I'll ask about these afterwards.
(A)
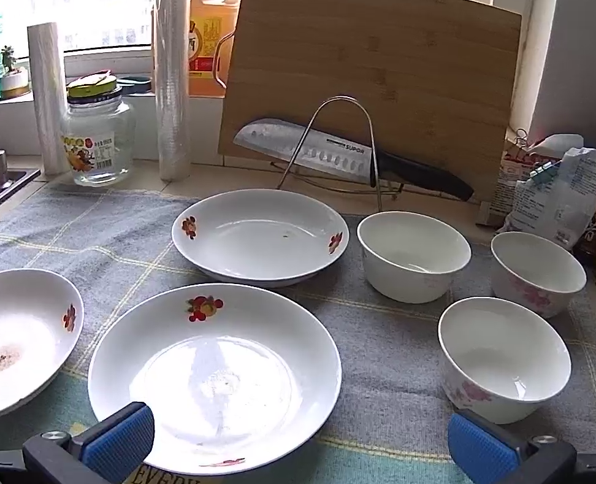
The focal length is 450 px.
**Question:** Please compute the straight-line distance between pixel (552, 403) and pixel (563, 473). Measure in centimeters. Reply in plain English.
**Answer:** Going straight from pixel (552, 403) to pixel (563, 473) covers 31.7 cm.

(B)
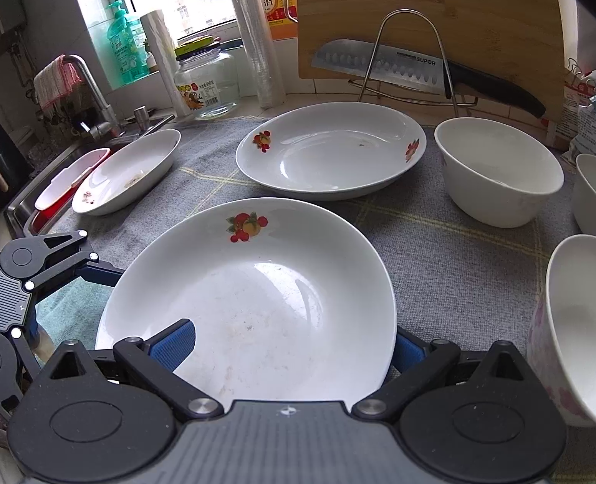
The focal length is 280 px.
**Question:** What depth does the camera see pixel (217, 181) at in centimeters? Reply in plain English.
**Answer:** The camera sees pixel (217, 181) at a depth of 30.4 cm.

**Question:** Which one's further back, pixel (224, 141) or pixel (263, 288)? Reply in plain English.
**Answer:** Measured from the camera, the farther of pixel (224, 141) and pixel (263, 288) is pixel (224, 141).

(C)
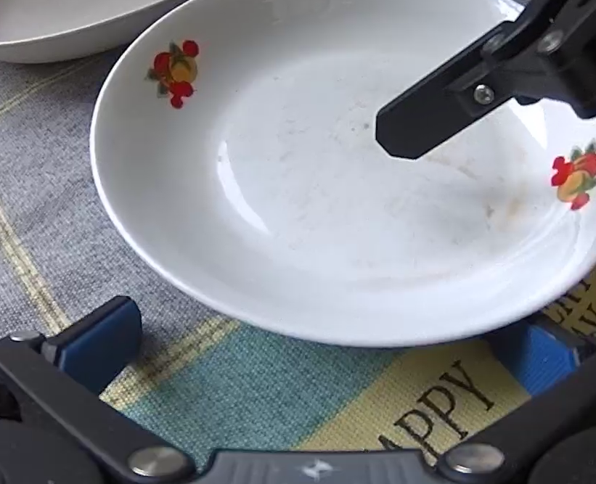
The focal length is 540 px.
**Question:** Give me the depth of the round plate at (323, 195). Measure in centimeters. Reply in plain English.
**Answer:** Looking through the camera, the round plate at (323, 195) is about 17.8 cm away.

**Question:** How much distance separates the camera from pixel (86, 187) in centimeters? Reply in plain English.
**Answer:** The range from the camera to pixel (86, 187) is 19.3 cm.

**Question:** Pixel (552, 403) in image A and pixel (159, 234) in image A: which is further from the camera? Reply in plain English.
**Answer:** When pixel (552, 403) in image A and pixel (159, 234) in image A are compared by camera distance, the farther is pixel (159, 234) in image A.

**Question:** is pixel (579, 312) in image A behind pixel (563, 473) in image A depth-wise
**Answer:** yep

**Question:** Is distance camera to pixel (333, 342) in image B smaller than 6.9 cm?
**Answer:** nope

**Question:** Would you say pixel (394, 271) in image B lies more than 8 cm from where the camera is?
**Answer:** yep

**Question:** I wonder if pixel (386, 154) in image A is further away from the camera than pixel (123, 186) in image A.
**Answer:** nope

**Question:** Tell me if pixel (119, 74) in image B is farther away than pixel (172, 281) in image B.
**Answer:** yep

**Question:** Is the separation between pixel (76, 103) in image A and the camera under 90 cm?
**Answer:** yep

